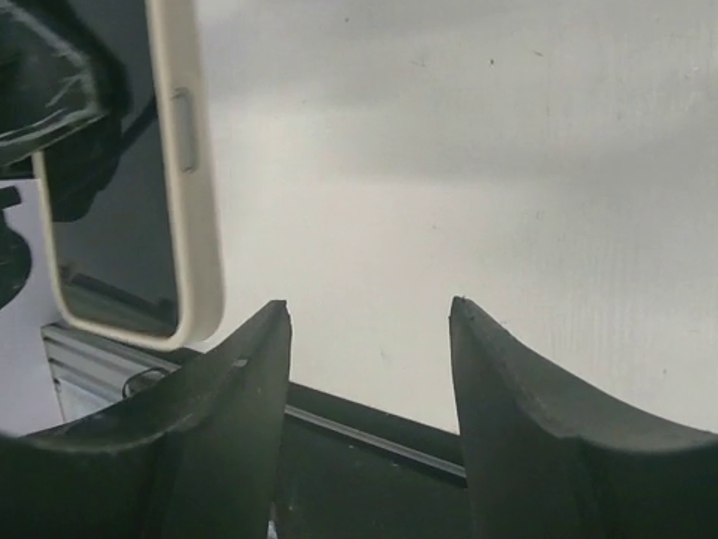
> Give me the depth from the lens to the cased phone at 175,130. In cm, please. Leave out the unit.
13.0
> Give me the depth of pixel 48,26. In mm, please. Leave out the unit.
147
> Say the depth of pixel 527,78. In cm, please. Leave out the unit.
27.7
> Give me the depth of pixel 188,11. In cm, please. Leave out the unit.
12.9
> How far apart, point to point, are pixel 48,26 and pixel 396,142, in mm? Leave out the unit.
214
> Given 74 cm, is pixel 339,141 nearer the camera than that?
yes
